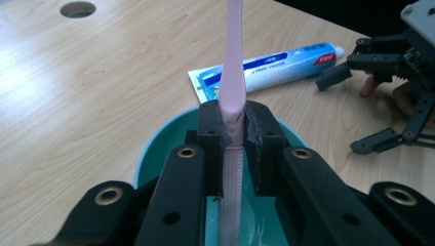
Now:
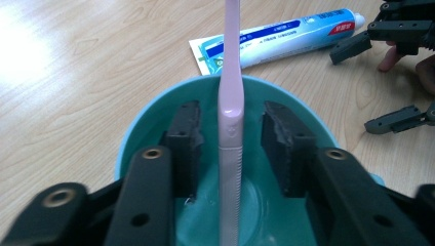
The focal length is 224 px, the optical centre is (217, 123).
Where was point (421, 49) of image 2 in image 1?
[394, 78]
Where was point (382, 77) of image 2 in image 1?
[364, 102]
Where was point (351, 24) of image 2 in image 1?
[332, 55]
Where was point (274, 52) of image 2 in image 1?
[265, 81]
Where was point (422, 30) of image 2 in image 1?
[392, 62]
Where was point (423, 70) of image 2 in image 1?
[399, 95]
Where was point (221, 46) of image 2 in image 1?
[217, 76]
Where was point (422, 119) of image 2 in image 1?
[399, 140]
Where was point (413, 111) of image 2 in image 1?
[391, 133]
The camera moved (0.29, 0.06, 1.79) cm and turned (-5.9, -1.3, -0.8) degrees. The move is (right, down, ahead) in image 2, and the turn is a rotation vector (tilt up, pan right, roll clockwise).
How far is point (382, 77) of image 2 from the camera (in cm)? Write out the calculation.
Same point in image 1: (364, 102)
Lens distortion: small
Corrected for the turn = (364, 102) rotated by (5.9, 1.3, 0.8) degrees = (374, 80)
Shift in x = 374 - 382 = -8 px, too small to triangulate
Depth ≈ 26.1 cm
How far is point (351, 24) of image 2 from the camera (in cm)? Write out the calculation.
Same point in image 1: (332, 55)
Lens distortion: small
Corrected for the turn = (332, 55) rotated by (5.9, 1.3, 0.8) degrees = (344, 30)
Shift in x = 344 - 351 = -7 px, too small to triangulate
Depth ≈ 25.1 cm
